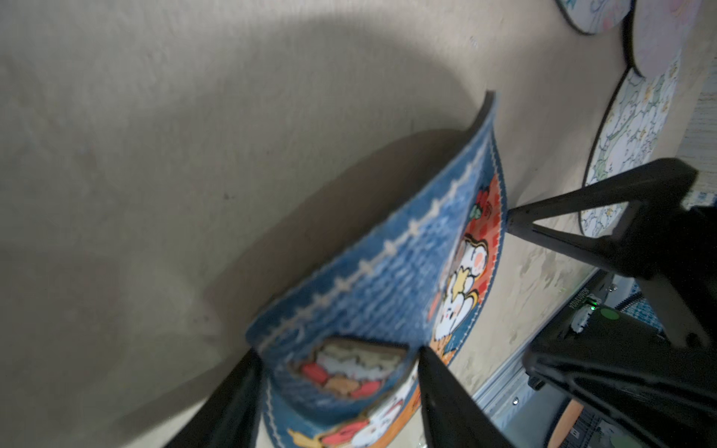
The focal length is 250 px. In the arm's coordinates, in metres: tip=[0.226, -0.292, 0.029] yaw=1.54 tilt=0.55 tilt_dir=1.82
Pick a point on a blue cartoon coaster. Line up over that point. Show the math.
Blue cartoon coaster: pixel (397, 296)
Spot straight below the gripper: (351, 360)
Offset right in the picture ≈ 0.007 m
Offset up in the picture ≈ 0.033 m
Picture right, in the arm's axes = (cos(yaw), sin(yaw)) = (cos(1.54), sin(1.54)) = (0.031, 1.000)
Picture up, in the arm's axes = (-sin(yaw), cos(yaw)) = (-1.000, 0.031)
Move = offset right × picture right + offset up × picture up = 0.007 × (0.031, 1.000) + 0.033 × (-1.000, 0.031) = (-0.033, 0.008) m
Goal = tip + move = (0.226, -0.292) + (-0.033, 0.008) = (0.193, -0.284) m
Length of the move = √((-0.033)² + 0.008²) = 0.034 m
Lined up before moving (within 0.02 m)? 0.034 ≥ 0.02, so no
